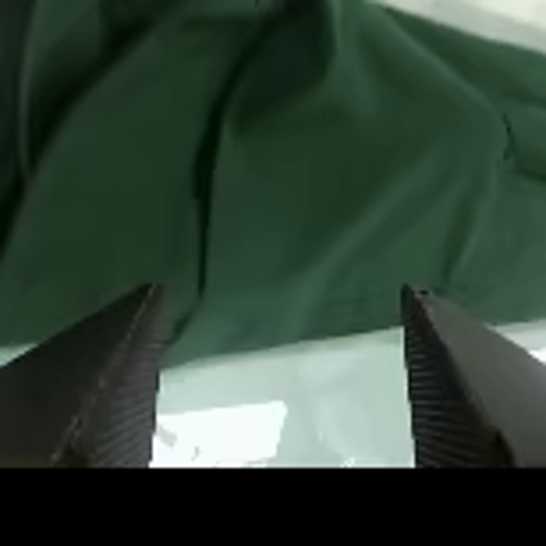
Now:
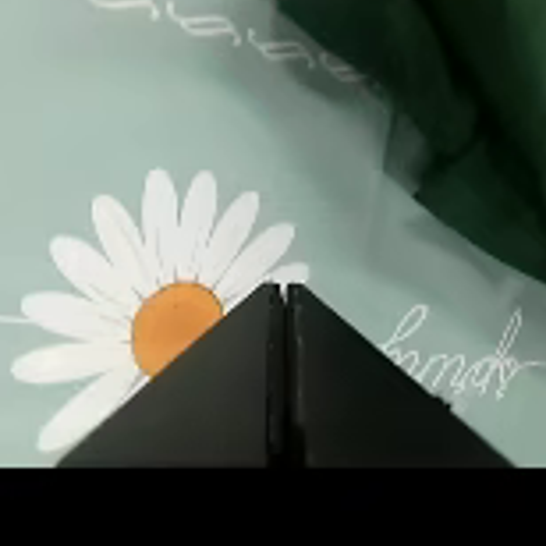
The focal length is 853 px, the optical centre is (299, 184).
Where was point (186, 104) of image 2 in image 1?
[182, 392]
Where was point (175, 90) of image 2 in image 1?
[174, 384]
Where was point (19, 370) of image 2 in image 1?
out of view
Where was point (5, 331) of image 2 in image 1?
out of view
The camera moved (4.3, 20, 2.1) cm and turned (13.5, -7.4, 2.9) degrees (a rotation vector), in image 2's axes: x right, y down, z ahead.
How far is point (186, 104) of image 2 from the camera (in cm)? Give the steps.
Same point in image 1: (182, 392)
Lens distortion: small
Corrected for the turn = (182, 392) rotated by (-13.5, 7.4, -2.9) degrees = (305, 623)
Parallax in y = 623 - 104 = 519 px
Pixels from centre = 623 - 184 = 439 px
Depth = (focal length · move down - pixels from centre · move ahead) / parallax = (853 · 20 - 439 · 2.1) / 519 = (17060 - 921.9) / 519 = 16138.1 / 519 = 31.1 cm
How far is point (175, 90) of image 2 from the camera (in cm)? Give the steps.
Same point in image 1: (174, 384)
Lens distortion: small
Corrected for the turn = (174, 384) rotated by (-13.5, 7.4, -2.9) degrees = (296, 614)
Parallax in y = 614 - 90 = 524 px
Pixels from centre = 614 - 184 = 430 px
Depth = (focal length · move down - pixels from centre · move ahead) / parallax = (853 · 20 - 430 · 2.1) / 524 = (17060 - 903) / 524 = 16157 / 524 = 30.8 cm
